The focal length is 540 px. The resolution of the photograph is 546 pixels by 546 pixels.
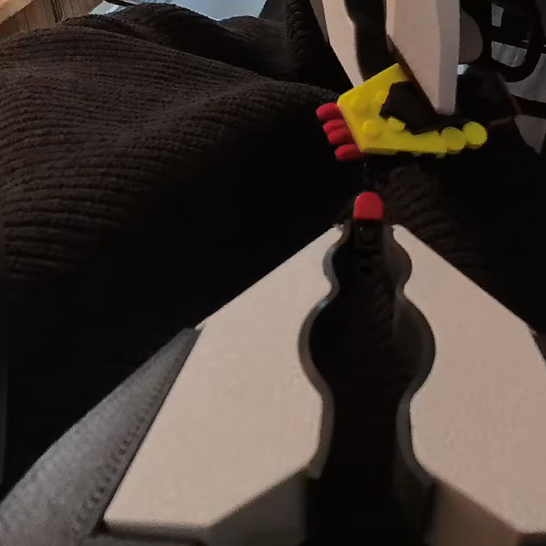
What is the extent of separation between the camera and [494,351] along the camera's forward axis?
0.084 m

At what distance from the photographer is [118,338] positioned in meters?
0.205

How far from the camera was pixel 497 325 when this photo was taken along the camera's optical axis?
0.090 m

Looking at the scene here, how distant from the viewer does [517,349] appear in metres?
0.084

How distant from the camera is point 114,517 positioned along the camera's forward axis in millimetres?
69

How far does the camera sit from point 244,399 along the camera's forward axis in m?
0.083

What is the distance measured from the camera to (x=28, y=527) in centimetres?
7.0

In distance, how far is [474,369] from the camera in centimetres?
8.1

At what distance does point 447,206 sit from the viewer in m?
0.182

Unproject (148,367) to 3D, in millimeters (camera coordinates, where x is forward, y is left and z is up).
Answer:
(92, 18, -15)
